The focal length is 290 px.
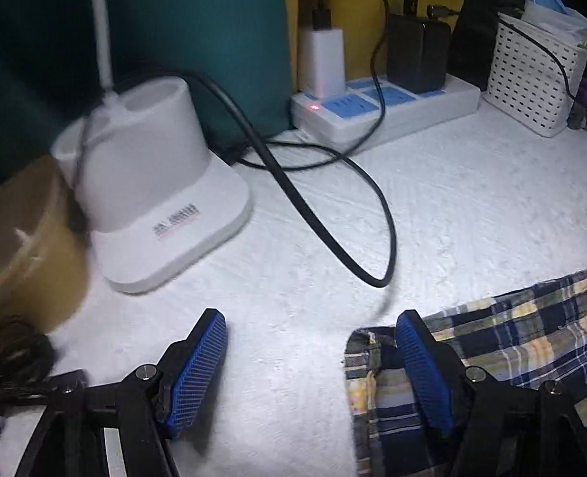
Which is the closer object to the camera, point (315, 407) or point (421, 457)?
point (421, 457)

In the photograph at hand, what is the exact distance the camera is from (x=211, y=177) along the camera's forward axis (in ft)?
0.609

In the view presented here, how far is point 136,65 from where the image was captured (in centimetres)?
14.7

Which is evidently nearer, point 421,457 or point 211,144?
point 421,457

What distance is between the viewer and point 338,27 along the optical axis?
7.82 inches

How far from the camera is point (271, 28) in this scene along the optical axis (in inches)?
6.29

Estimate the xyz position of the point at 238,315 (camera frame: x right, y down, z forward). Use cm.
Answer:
(-2.6, 3.6, 13.1)

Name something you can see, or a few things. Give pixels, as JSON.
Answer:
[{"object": "plaid pants", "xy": [550, 352]}]

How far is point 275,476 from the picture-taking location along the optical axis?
0.271 feet

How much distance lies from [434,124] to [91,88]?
275mm

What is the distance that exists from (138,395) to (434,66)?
0.284 metres

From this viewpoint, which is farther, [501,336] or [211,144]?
[211,144]

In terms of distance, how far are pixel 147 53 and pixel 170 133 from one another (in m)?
0.059

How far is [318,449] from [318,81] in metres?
0.235

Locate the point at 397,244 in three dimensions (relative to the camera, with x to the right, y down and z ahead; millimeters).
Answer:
(55, 3, 147)

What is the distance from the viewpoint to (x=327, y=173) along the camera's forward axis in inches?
7.47

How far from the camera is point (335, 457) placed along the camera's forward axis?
0.086 metres

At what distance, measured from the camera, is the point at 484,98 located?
0.818 feet
